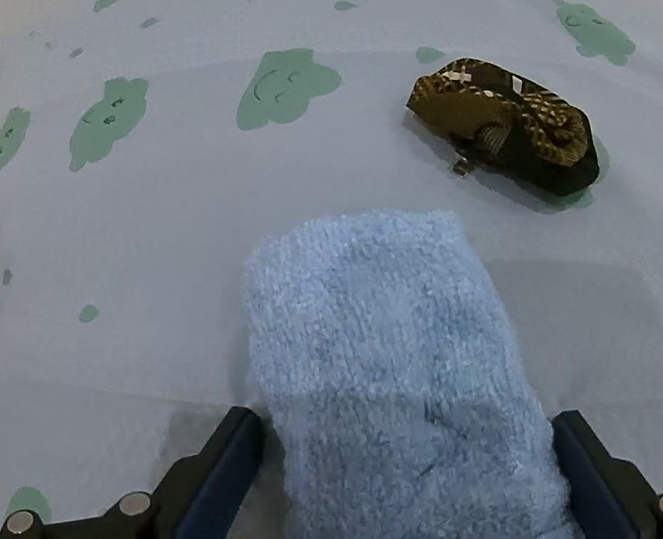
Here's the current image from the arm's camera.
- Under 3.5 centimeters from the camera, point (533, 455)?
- no
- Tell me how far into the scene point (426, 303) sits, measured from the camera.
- ~9.6 centimeters
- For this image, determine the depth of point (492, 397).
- ~8.5 centimeters
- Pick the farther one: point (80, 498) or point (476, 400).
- point (80, 498)
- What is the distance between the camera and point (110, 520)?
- ~6.7 centimeters
